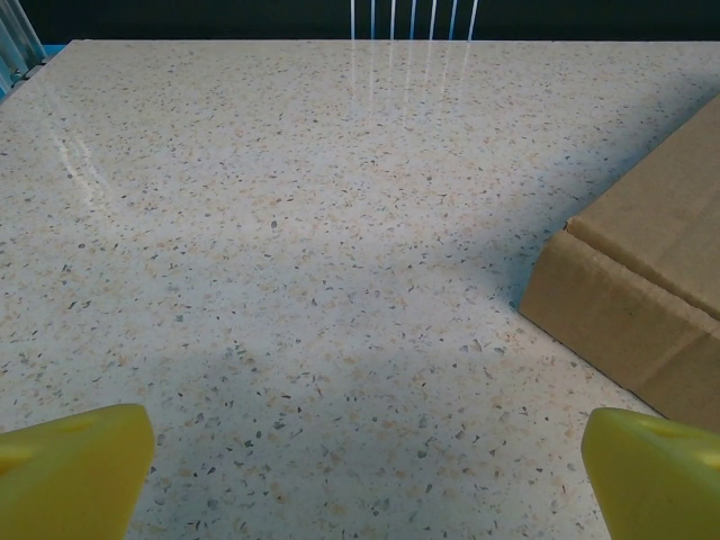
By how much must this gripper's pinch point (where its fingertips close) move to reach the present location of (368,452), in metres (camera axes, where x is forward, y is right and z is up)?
(0.063, 0.002, -0.031)

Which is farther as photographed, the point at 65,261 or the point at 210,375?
the point at 65,261

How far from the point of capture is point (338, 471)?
0.15 meters

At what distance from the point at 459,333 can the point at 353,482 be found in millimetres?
75

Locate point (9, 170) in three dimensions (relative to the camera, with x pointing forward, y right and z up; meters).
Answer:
(0.268, -0.216, 0.061)

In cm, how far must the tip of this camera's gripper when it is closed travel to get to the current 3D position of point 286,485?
7.3

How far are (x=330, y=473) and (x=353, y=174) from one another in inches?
6.65

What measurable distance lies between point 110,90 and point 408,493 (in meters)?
0.35

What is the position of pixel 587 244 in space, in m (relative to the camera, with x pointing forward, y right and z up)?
(0.153, 0.080, 0.009)

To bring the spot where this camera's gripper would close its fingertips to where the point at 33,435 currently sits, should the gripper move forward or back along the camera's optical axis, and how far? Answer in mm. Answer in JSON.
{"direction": "back", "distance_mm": 17}

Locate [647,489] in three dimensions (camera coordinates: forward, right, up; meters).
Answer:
(0.074, 0.049, -0.038)

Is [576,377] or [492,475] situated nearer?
[492,475]

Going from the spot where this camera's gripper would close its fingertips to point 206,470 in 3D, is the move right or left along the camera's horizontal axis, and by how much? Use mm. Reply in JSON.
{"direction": "left", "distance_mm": 55}

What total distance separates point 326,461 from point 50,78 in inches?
14.89

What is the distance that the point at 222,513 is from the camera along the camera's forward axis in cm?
14.3

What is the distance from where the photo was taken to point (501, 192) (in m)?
0.25

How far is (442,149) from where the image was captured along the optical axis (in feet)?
0.92

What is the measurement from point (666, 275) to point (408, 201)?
13.4 centimetres

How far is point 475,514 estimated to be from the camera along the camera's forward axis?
0.14 meters

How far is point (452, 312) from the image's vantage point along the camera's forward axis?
197 millimetres

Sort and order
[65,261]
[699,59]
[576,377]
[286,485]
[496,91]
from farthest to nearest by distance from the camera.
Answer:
[699,59]
[496,91]
[65,261]
[576,377]
[286,485]

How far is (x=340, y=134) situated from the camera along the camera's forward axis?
291mm

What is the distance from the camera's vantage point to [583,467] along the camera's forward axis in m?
0.15

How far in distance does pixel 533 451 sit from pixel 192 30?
446 mm

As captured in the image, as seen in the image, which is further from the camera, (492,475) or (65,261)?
(65,261)

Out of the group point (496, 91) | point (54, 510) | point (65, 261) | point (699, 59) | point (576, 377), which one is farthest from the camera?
point (699, 59)

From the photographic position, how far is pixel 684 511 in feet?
0.21
